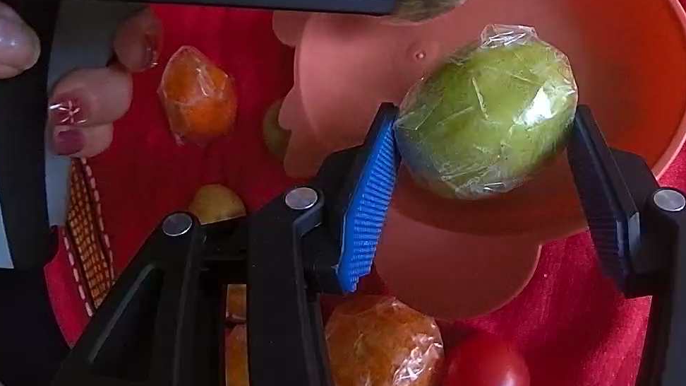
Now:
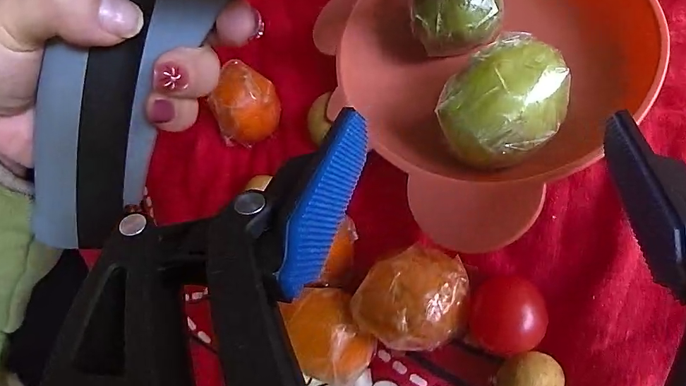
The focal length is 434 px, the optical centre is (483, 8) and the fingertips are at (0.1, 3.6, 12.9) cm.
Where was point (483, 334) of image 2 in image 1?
out of view
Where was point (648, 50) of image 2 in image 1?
[675, 75]
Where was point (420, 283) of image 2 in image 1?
[386, 346]
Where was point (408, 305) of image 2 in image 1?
[374, 369]
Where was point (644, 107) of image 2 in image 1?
[669, 153]
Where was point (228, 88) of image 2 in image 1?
[179, 82]
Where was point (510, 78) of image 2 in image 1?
[492, 95]
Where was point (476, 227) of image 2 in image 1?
[450, 288]
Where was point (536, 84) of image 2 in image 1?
[528, 106]
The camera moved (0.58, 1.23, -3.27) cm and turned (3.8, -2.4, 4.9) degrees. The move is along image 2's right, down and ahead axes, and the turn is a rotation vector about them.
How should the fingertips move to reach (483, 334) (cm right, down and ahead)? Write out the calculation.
Match in image 1: out of view, so can't triangulate
Estimated depth: about 10.9 cm
Right of the camera: about 0.0 cm
Down from the camera: about 10.3 cm
Offset = (right, down, depth) - fingertips = (0.0, 10.3, 10.9) - (0.1, 3.6, 12.9) = (-0.1, 6.7, -2.0) cm
Would closing now pinch that exact spot? no
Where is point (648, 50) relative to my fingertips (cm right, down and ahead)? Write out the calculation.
Match in image 1: (675, 75)
Lens distortion: too large to triangulate
Estimated depth: about 15.8 cm
Right of the camera: about 6.4 cm
Down from the camera: about 1.6 cm
Offset = (right, down, depth) - fingertips = (6.4, 1.6, 15.8) - (0.1, 3.6, 12.9) = (6.3, -2.0, 2.9) cm
Would closing now pinch that exact spot? no
